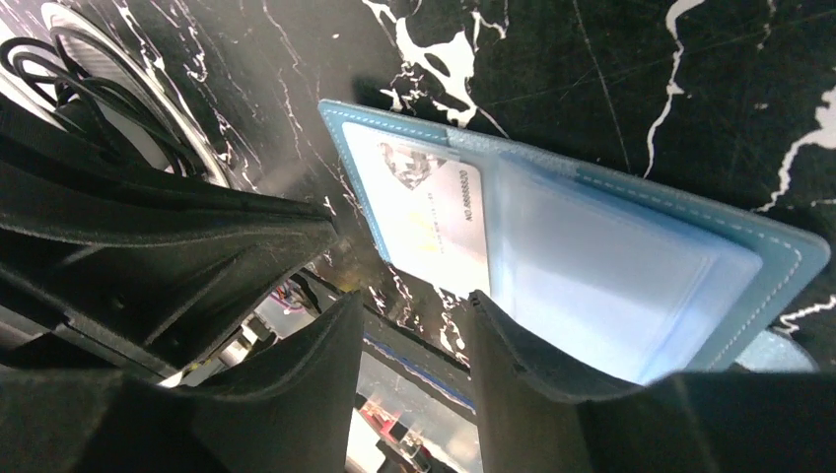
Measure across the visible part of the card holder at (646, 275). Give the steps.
Actual span ≈ 15.7 cm
Opposite edges: (357, 193), (770, 321)
Span in pixels = √((770 - 357)² + (321 - 193)²) = 432 px
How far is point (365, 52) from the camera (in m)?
0.14
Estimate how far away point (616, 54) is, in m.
0.10
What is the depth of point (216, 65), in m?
0.22
